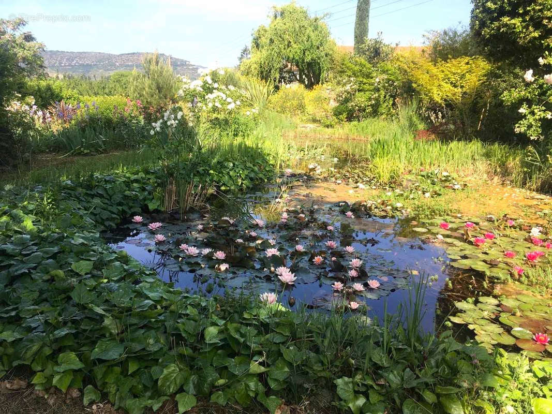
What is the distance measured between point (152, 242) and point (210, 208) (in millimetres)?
1008

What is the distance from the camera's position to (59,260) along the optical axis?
217cm

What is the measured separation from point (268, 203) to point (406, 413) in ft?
11.2

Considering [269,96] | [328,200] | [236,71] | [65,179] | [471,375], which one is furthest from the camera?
[236,71]

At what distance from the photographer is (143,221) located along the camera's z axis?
3.84 meters

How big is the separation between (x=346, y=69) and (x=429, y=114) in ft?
14.9

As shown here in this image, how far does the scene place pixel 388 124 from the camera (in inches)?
435

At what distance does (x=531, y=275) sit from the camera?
263cm

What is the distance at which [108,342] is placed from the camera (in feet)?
5.20

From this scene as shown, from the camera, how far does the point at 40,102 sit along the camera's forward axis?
10.5m

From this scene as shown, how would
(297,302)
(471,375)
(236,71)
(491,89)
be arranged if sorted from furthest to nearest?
(236,71)
(491,89)
(297,302)
(471,375)

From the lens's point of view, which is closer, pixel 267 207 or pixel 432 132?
pixel 267 207

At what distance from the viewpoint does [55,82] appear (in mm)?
13469

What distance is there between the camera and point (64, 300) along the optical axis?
73.0 inches

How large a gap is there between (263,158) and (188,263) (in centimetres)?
354

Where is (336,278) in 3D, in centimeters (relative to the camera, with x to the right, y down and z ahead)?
(43, 51, 266)

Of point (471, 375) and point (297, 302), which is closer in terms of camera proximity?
point (471, 375)

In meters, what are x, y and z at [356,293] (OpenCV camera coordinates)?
(0.52, 0.56, 2.44)

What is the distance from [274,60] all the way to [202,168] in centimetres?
1760

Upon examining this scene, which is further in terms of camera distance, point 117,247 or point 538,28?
point 538,28

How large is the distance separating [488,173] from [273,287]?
4.75 m

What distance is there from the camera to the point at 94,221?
3.42 meters

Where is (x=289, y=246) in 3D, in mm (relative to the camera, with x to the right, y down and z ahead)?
(121, 338, 3250)
